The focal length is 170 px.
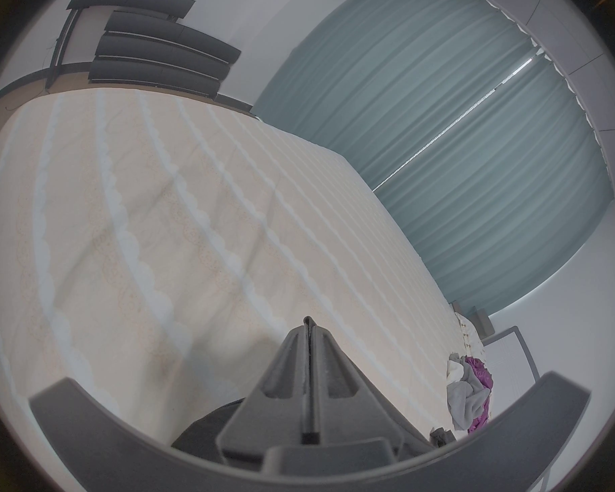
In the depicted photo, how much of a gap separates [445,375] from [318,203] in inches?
26.29

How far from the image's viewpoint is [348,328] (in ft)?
0.758

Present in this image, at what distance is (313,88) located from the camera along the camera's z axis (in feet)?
4.192

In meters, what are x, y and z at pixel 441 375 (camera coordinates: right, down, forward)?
(0.403, 0.396, 0.367)

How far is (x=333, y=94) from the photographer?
1.226 metres

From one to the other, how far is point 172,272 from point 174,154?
16.8 centimetres

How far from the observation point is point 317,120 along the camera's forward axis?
4.519ft

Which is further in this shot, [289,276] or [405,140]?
[405,140]

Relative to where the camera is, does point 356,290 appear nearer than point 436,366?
Yes

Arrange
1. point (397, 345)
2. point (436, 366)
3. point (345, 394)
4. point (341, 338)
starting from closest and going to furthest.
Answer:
point (345, 394) < point (341, 338) < point (397, 345) < point (436, 366)

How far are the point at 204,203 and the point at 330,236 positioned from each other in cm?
22.7

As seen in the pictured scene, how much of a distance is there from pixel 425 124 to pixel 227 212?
1.546 m

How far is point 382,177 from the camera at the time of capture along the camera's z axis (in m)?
1.278

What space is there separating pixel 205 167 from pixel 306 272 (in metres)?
0.206

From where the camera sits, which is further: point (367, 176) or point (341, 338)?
point (367, 176)

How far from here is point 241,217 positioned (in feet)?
0.695

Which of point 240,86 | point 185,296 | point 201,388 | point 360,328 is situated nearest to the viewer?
point 201,388

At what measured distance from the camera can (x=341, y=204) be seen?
0.490 metres

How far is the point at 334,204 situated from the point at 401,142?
1.164m

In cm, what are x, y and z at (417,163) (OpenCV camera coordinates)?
(84.6, -63.6, 111.9)

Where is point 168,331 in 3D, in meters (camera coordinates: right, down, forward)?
(-0.102, 0.063, 0.099)

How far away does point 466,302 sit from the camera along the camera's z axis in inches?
47.80

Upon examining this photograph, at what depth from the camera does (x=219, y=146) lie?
0.258m
